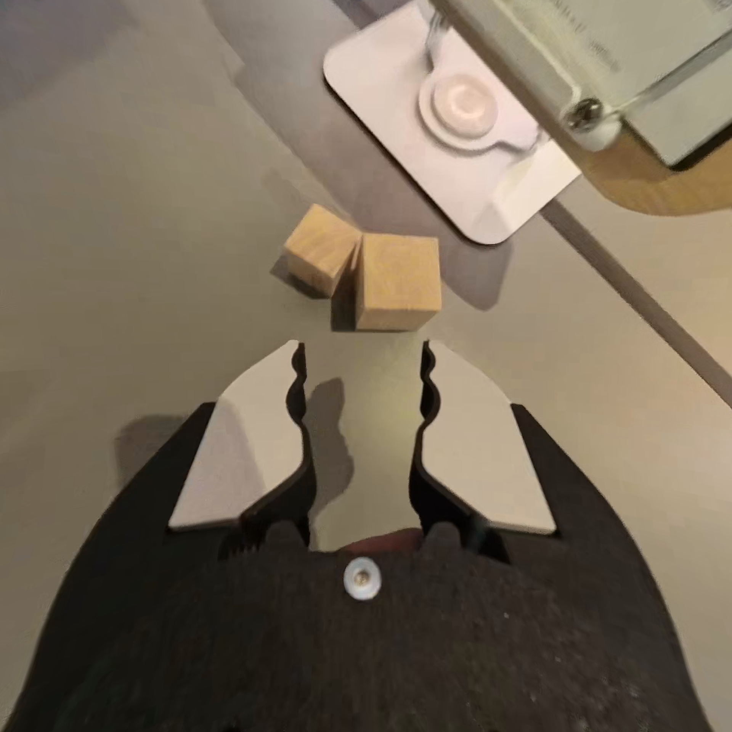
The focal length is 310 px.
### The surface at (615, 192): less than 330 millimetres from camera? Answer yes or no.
yes

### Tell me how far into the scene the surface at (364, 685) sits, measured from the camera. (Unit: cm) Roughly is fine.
4 centimetres

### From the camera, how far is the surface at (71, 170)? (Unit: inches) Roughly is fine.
9 inches

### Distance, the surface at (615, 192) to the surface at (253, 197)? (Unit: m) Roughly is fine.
0.24 metres

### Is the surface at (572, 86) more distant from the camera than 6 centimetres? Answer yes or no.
yes

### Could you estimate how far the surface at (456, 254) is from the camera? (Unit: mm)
263 millimetres

